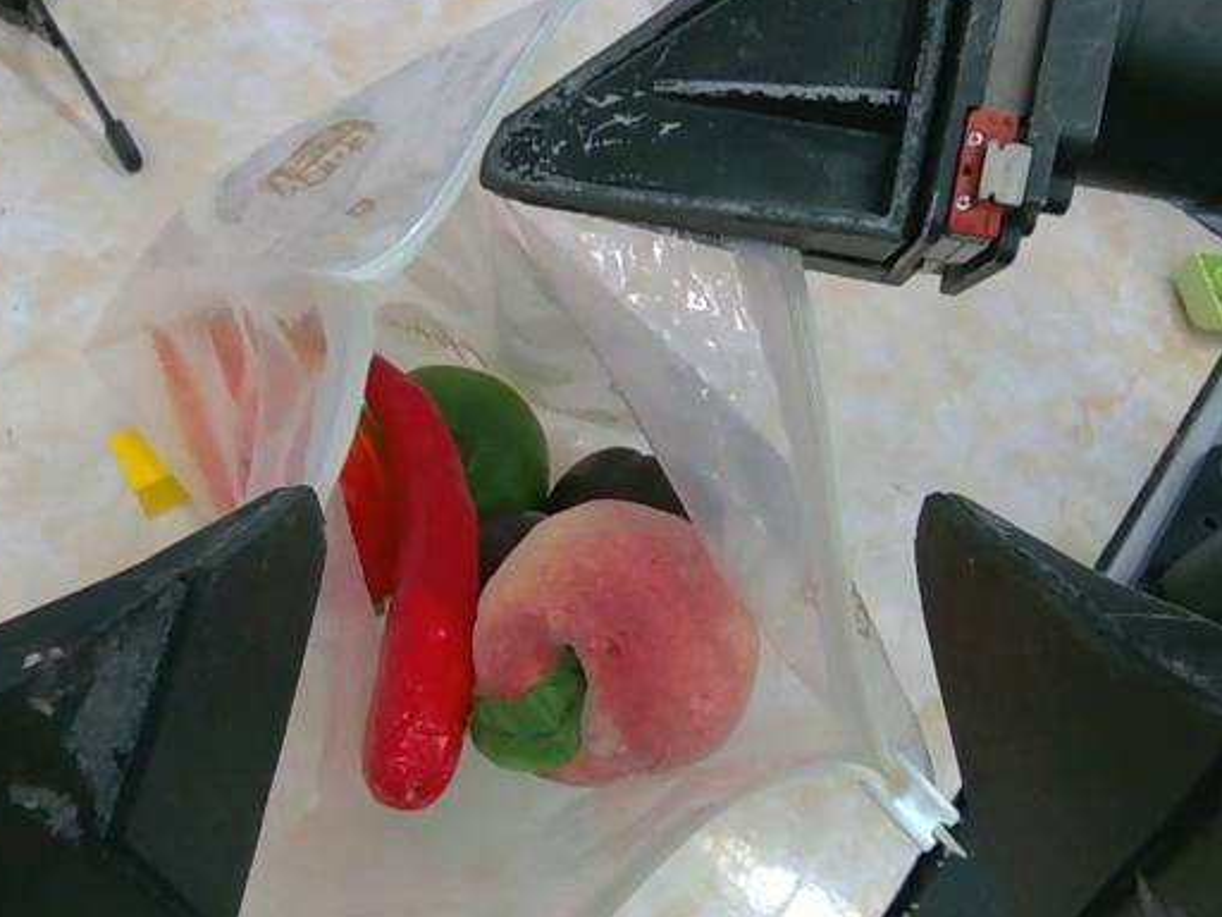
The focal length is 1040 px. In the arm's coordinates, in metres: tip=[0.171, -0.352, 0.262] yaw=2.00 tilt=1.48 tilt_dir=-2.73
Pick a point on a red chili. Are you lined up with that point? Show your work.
Red chili: at (421, 696)
Going straight down, the gripper lands at: (485, 858)
Offset right in the image ≈ -0.025 m
Offset up in the image ≈ 0.013 m
Image right, in the arm's axes = (cos(yaw), sin(yaw)) = (cos(2.00), sin(2.00)) = (-0.416, 0.909)
Image up, in the arm's axes = (-sin(yaw), cos(yaw)) = (-0.909, -0.416)
Move = offset right × image right + offset up × image up = -0.025 × (-0.416, 0.909) + 0.013 × (-0.909, -0.416) = (-0.001, -0.028) m
Goal = tip + move = (0.171, -0.352) + (-0.001, -0.028) = (0.170, -0.380) m
Distance to move = √((-0.001)² + (-0.028)²) = 0.028 m
Lined up (within 0.02 m)? 0.028 ≥ 0.02, so no
